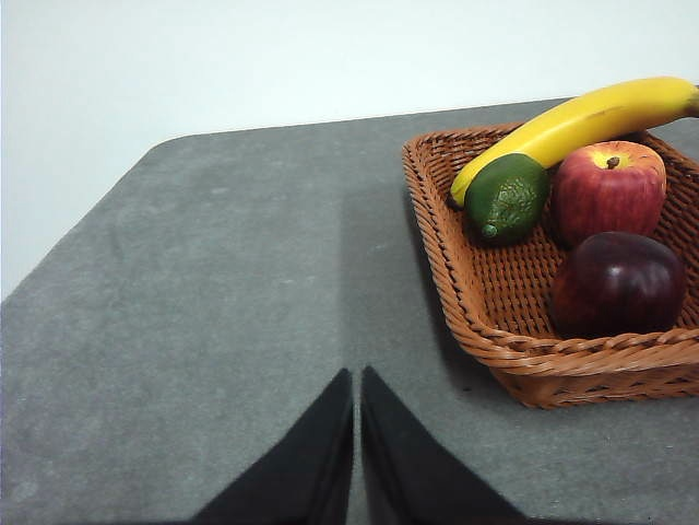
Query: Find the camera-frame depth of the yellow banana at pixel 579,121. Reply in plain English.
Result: The camera sees the yellow banana at pixel 579,121 at a depth of 0.385 m.
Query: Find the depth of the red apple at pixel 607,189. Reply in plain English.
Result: The camera sees the red apple at pixel 607,189 at a depth of 0.308 m.
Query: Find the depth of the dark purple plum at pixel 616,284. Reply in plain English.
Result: The camera sees the dark purple plum at pixel 616,284 at a depth of 0.240 m.
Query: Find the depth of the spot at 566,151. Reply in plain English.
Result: The camera sees the spot at 566,151 at a depth of 0.395 m.
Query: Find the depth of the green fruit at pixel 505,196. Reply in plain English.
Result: The camera sees the green fruit at pixel 505,196 at a depth of 0.339 m.
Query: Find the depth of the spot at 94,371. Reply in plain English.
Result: The camera sees the spot at 94,371 at a depth of 0.311 m.
